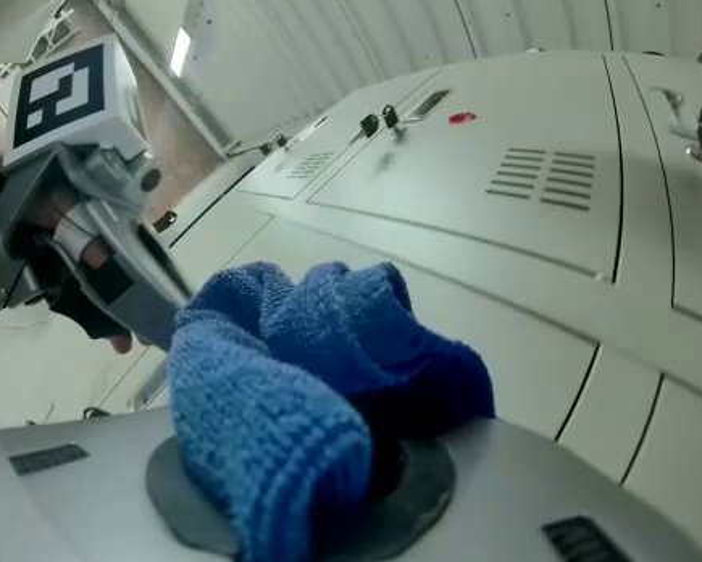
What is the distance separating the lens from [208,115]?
3.321 m

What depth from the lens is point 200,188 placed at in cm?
358.4

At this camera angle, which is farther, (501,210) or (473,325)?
(501,210)

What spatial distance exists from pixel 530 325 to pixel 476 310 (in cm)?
2.5

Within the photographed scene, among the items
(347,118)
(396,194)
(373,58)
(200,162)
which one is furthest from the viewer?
(200,162)

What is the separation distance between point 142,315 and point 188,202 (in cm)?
445.9

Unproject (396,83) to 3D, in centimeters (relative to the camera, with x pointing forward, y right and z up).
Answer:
(44.3, 11.6, 43.0)

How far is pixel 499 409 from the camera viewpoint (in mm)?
85

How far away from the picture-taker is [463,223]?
0.478ft

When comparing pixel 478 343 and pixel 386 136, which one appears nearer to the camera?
pixel 478 343

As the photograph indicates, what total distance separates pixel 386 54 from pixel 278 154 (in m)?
1.673

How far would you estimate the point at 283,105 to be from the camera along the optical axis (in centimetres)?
250.4

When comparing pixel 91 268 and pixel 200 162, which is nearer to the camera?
pixel 91 268

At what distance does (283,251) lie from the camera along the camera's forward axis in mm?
214

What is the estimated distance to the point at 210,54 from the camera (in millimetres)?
2092

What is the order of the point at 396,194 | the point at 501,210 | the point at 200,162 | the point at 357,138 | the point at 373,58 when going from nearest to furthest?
1. the point at 501,210
2. the point at 396,194
3. the point at 357,138
4. the point at 373,58
5. the point at 200,162

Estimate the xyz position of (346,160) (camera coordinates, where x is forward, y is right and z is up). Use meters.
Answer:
(0.282, -0.003, 0.149)

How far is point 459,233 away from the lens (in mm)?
143

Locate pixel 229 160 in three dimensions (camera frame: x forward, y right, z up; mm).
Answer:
(4004, -2313, 2341)

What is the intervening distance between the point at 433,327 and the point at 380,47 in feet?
6.848

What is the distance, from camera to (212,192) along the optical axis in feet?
11.776

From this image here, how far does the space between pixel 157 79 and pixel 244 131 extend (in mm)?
1757

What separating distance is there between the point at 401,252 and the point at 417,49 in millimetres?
1890
